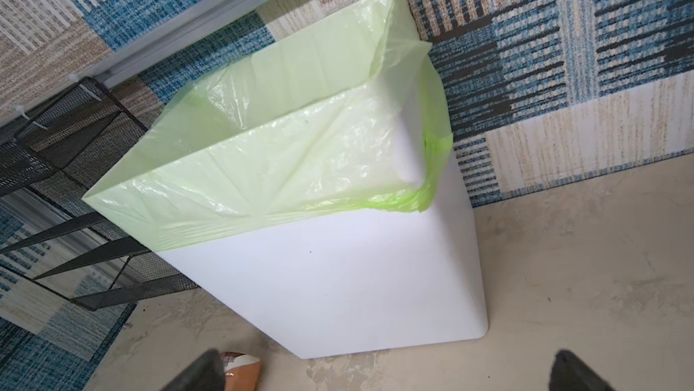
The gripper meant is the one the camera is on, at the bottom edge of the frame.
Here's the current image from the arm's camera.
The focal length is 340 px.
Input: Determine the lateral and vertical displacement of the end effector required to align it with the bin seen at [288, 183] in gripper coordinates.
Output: 6.9 centimeters to the left; 2.3 centimeters down
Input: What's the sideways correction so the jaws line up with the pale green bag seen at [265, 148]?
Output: 8.0 centimeters to the left
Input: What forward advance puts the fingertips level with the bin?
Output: approx. 15.7 centimeters
